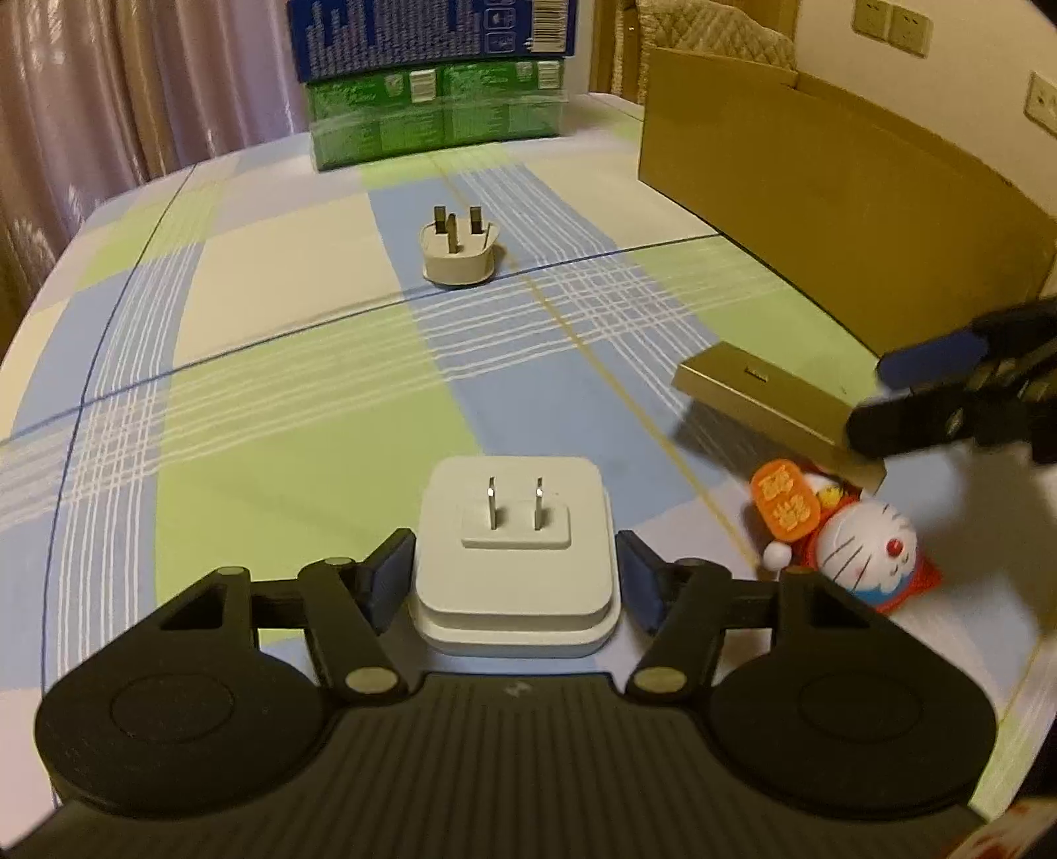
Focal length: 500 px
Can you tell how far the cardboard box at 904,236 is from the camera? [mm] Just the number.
196
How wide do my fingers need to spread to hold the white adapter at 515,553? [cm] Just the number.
5.5
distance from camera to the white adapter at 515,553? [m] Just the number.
0.132
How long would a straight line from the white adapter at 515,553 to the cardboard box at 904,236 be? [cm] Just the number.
26.1
